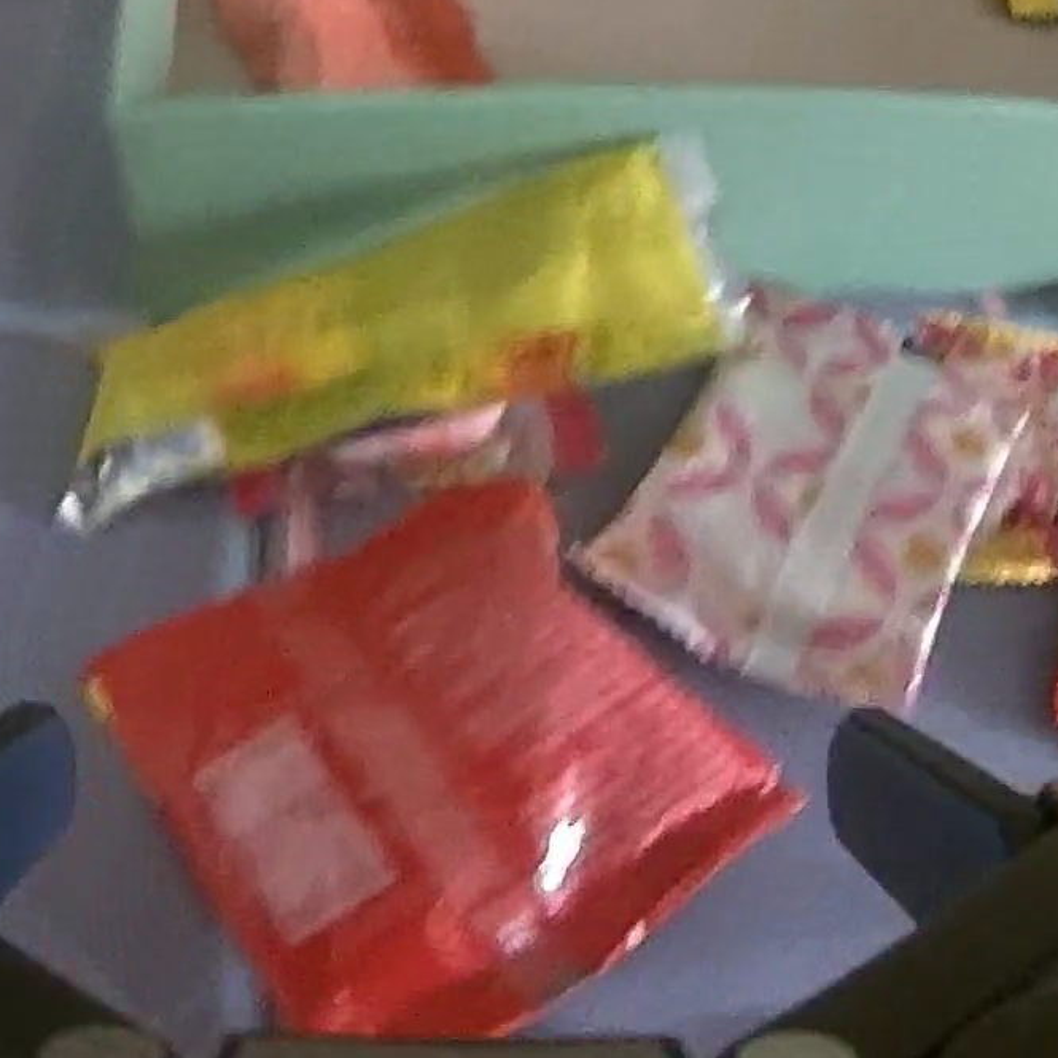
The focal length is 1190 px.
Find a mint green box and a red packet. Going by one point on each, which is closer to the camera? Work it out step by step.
Mint green box: pixel (851, 186), depth ≈ 21.3 cm
Red packet: pixel (419, 775), depth ≈ 16.9 cm
Comparison: 16.9 < 21.3
Closer: red packet
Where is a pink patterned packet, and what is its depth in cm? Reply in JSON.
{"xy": [809, 517], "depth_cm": 19.6}
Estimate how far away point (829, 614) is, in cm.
18.6
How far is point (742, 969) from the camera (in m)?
0.167
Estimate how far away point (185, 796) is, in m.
0.171
